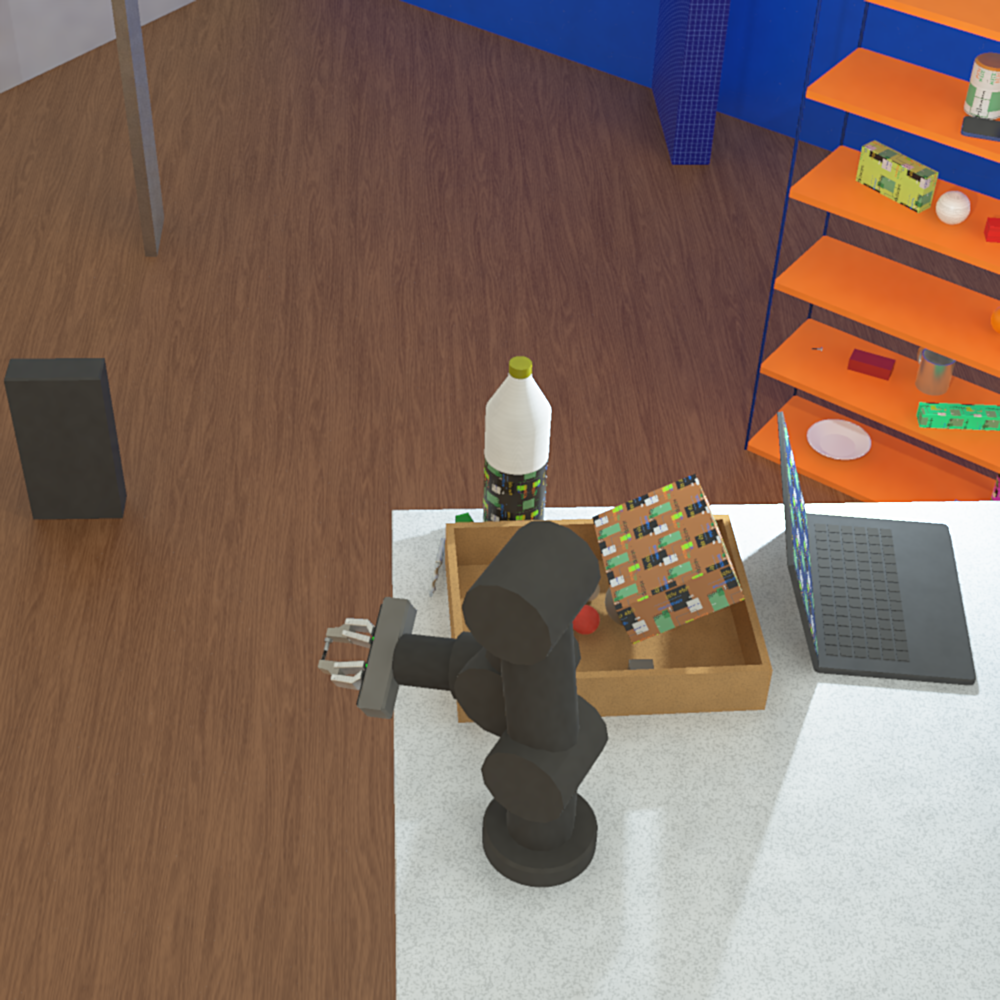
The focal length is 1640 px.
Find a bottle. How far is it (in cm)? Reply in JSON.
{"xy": [516, 448], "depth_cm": 221.4}
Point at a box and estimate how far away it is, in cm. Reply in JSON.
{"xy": [665, 559], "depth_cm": 211.1}
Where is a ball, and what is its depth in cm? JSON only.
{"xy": [586, 620], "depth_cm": 220.4}
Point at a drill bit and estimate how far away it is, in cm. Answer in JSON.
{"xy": [437, 566], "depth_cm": 231.4}
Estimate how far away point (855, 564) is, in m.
2.336
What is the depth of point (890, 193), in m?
3.396
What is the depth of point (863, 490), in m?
3.755
